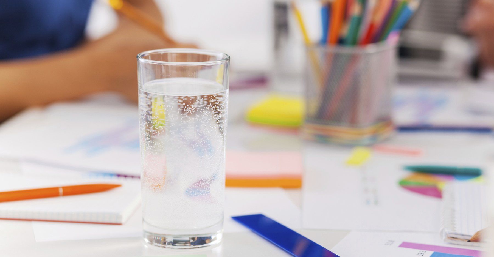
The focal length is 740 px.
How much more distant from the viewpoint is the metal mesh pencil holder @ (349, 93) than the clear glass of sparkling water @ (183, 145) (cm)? 22.6cm
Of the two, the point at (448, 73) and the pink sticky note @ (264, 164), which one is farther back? The point at (448, 73)
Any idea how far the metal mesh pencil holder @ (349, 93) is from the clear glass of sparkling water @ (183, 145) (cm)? 27.2cm
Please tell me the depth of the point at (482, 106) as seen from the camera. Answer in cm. 85.6cm
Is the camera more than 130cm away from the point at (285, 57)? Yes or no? No
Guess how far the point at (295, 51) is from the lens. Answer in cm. 96.2cm
